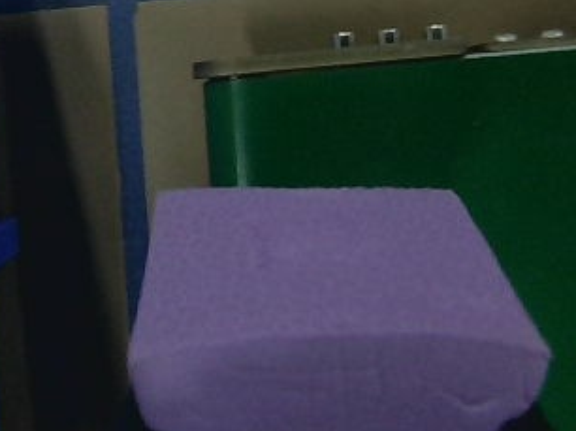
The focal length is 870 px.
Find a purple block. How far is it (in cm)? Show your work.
Location: (336, 349)
Edge pixels: (130, 363), (546, 363)
Apparent size = 546 − 130 = 416 px
Actual size ≈ 5.6 cm
Depth = focal length × actual size / apparent size = 870 × 5.6 / 416 = 11.7 cm
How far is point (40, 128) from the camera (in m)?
0.327
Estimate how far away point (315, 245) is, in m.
0.141
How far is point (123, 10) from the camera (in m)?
0.327
